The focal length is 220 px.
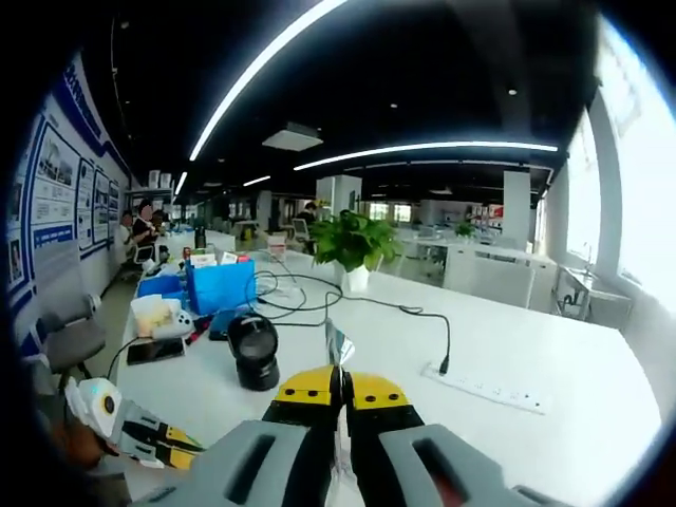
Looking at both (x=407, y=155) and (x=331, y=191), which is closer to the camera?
(x=407, y=155)

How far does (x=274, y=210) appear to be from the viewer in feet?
17.67

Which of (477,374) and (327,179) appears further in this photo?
(327,179)

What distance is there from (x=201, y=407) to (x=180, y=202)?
6681mm

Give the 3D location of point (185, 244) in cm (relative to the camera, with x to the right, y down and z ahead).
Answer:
(-217.7, -20.7, 235.4)

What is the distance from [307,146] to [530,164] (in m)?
4.87

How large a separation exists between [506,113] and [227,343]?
3.66 metres

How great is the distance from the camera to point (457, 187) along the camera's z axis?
15.595 ft

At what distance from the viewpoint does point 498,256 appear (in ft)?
9.10

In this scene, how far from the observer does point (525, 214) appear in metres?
3.77

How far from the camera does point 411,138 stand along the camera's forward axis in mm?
3593

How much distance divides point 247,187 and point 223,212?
95.5 cm

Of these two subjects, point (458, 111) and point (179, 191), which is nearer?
point (458, 111)

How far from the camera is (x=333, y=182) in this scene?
528.7 centimetres

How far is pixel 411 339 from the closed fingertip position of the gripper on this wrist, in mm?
462

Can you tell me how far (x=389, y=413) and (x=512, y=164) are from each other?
542.4 centimetres

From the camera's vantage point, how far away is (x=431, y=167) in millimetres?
4779

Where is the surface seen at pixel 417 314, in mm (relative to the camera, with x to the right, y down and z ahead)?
(219, 177, 694)

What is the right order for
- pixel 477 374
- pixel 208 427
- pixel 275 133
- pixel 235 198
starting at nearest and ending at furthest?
1. pixel 208 427
2. pixel 477 374
3. pixel 275 133
4. pixel 235 198

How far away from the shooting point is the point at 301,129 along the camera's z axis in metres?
3.39

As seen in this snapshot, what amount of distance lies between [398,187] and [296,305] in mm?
5016

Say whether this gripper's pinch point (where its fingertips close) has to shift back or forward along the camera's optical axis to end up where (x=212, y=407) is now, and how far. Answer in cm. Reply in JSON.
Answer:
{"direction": "forward", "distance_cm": 12.9}

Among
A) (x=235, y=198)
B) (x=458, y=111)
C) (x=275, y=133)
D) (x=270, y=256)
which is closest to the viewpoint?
(x=270, y=256)

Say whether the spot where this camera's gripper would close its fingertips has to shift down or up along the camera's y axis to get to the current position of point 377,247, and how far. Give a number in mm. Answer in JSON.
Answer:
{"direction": "up", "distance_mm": 101}

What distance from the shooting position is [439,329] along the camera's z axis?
59.0 centimetres

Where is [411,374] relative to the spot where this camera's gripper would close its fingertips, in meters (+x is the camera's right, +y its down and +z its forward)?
(0.112, 0.176, 0.272)

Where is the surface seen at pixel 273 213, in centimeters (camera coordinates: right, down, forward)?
(-197.8, -118.2, 538.4)
